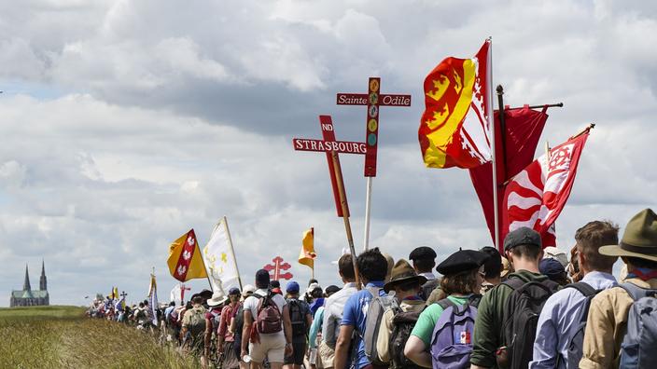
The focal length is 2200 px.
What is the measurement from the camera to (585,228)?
11781 millimetres

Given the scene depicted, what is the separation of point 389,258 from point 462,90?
881 centimetres

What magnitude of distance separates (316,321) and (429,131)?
19.7 feet

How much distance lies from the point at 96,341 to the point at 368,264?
2600 centimetres

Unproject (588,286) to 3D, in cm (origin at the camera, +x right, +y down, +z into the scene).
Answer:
(137, 54, 1162)

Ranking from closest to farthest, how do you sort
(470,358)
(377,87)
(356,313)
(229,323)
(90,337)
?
1. (470,358)
2. (356,313)
3. (377,87)
4. (229,323)
5. (90,337)

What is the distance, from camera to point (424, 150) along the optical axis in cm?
2822

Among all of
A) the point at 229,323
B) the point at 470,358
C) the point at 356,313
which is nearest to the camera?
the point at 470,358

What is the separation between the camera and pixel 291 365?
29.8 meters

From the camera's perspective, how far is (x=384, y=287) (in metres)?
16.1

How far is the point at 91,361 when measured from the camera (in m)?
34.6

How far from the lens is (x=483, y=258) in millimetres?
13844

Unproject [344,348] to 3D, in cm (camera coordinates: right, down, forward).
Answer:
(13, 127, 1714)

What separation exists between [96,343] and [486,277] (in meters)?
27.3

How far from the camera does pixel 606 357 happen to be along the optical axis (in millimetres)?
10602

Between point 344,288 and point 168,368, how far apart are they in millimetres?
9555

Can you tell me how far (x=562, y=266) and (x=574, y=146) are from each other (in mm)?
8769

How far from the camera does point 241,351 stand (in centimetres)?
3033

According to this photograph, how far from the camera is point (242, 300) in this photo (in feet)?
115

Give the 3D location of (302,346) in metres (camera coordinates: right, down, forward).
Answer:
(-0.36, 2.27, 30.86)

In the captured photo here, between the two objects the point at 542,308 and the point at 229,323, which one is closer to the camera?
the point at 542,308

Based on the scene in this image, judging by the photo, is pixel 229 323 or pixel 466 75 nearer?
pixel 466 75

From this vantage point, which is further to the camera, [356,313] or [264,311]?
[264,311]
